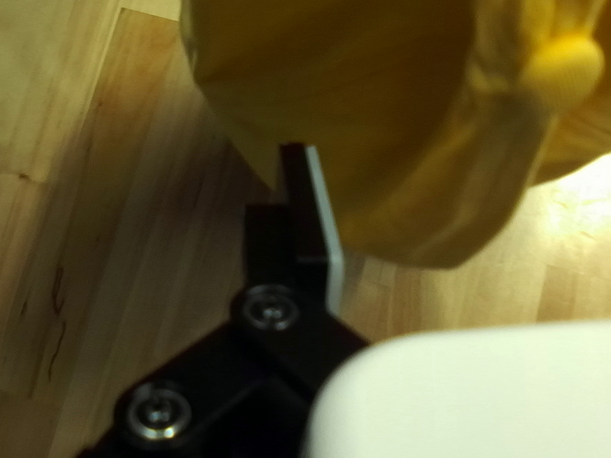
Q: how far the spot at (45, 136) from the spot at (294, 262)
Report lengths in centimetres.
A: Roughly 42.3 cm in a straight line.
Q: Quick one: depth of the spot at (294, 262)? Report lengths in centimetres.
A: Roughly 11.0 cm from the viewpoint.
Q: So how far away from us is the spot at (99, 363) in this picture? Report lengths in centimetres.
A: Close to 47.0 cm.
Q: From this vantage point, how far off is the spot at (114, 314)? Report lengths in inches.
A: It's roughly 18.7 in from the lens.
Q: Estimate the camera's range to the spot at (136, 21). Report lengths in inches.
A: About 19.8 in.
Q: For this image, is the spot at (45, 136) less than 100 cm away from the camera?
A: yes
